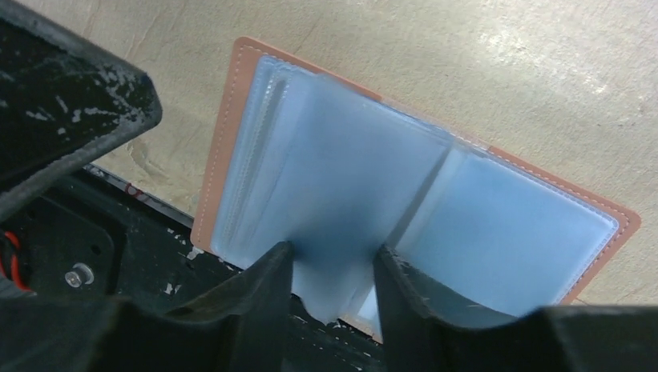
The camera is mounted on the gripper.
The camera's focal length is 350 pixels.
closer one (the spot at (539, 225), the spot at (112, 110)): The spot at (112, 110)
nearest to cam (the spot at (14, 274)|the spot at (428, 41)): The spot at (428, 41)
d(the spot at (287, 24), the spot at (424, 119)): 6.3 cm
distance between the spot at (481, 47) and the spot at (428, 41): 1.8 cm
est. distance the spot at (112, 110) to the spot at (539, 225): 13.7 cm
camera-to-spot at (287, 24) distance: 13.2 cm
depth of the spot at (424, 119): 12.9 cm
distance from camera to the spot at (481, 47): 11.7 cm
